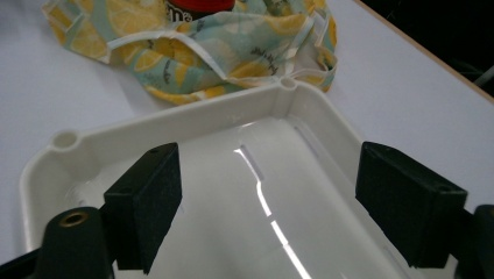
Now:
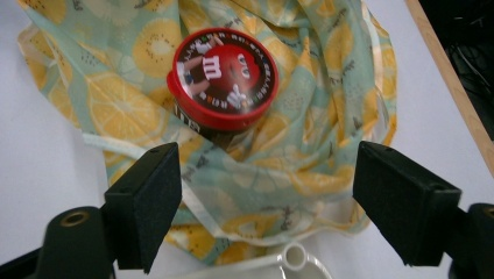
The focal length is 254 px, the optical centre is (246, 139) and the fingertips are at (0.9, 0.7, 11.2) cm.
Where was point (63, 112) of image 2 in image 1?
[85, 53]
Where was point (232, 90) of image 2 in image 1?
out of view
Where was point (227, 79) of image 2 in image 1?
out of view
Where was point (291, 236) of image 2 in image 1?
[280, 76]
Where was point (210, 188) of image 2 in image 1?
[211, 40]
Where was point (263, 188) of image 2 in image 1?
[247, 29]
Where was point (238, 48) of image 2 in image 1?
out of view
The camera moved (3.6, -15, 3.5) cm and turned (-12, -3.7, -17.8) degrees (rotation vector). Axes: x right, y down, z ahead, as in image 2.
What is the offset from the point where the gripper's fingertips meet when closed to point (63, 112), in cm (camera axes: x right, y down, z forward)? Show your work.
Match in image 1: (85, 53)
Lens distortion: small
Without the rotation = (85, 53) rotated by (12, 3.7, 17.8) degrees = (134, -55)
Disparity in y = -55 − 112 = -167 px
Pixels from centre = -55 − 139 = -194 px
Depth = (focal length × move down − pixels from centre × move ahead) ÷ disparity = (254 × (-15) − (-194) × 3.5) ÷ (-167) = (-3810 − (-679)) ÷ (-167) = -3131 ÷ (-167) = 18.7 cm
Right of the camera = (x − centre x) × depth ÷ focal length = (63 − 246) × 18.7 ÷ 254 = -13.5 cm
Down from the camera = (y − centre y) × depth ÷ focal length = (112 − 139) × 18.7 ÷ 254 = -2.0 cm
From the fingertips = (right, down, depth) − fingertips = (-13.5, -2.0, 18.7) − (0.9, 0.7, 11.2) = (-14.4, -2.7, 7.5) cm
Between the fingers? no
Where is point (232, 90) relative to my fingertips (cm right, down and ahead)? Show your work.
Match in image 1: out of view, so can't triangulate
Depth ≈ 14.5 cm
Right of the camera = (x − centre x) × depth ÷ focal length = (232 − 246) × 14.5 ÷ 254 = -0.8 cm
Down from the camera = (y − centre y) × depth ÷ focal length = (90 − 139) × 14.5 ÷ 254 = -2.8 cm
From the fingertips = (right, down, depth) − fingertips = (-0.8, -2.8, 14.5) − (0.9, 0.7, 11.2) = (-1.7, -3.5, 3.3) cm
Between the fingers? no
